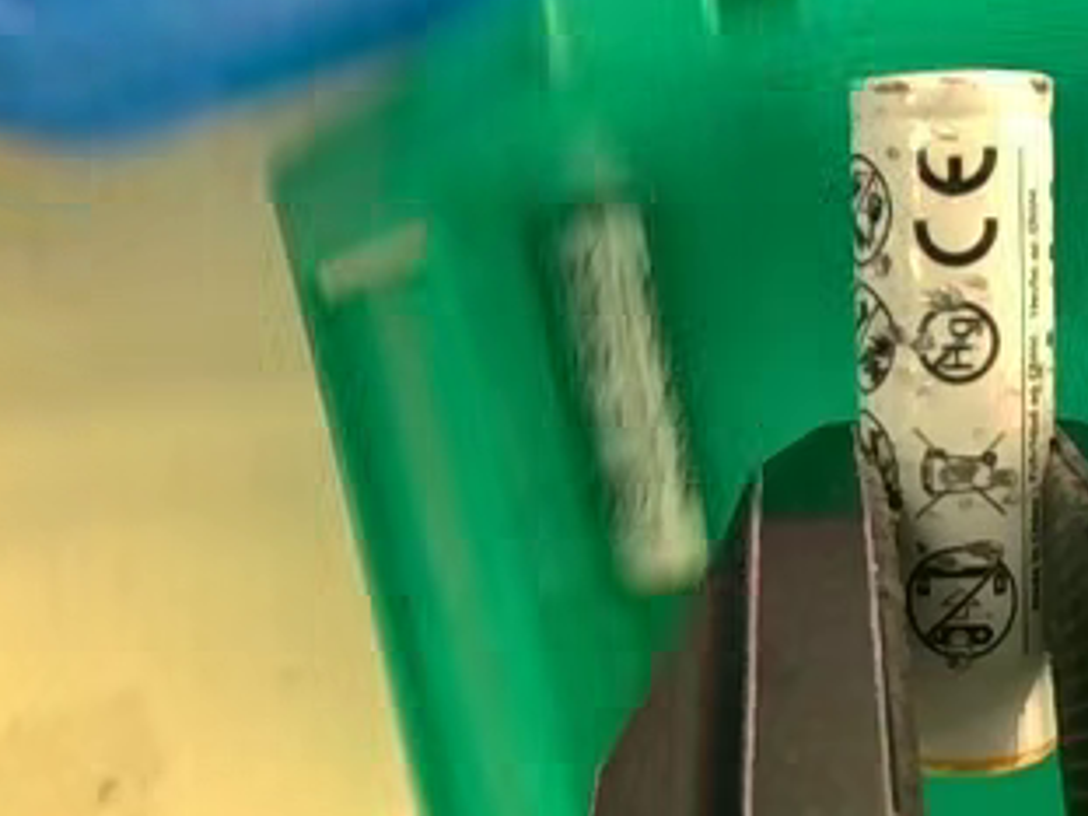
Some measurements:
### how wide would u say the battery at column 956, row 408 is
1.3 centimetres

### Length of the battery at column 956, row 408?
4.8 centimetres

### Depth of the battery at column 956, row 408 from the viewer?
9.3 centimetres

